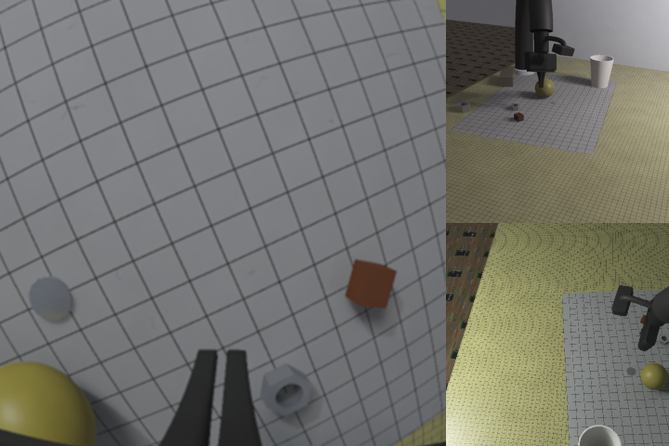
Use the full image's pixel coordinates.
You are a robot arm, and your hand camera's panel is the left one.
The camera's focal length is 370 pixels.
[request] Horizontal and vertical move so the jaws point at the nut at (x=291, y=397) (centimetres)?
[reply] right: 3.3cm and down: 8.9cm
[request] Figure out whether the block lies left or right of the hand.
[reply] right
[request] Hey, is the coin within 25cm of your fingertips right now?
[reply] yes
[request] What forward advance puts the fingertips level with the nut at (x=291, y=397) (centimetres)?
[reply] about 6.2cm
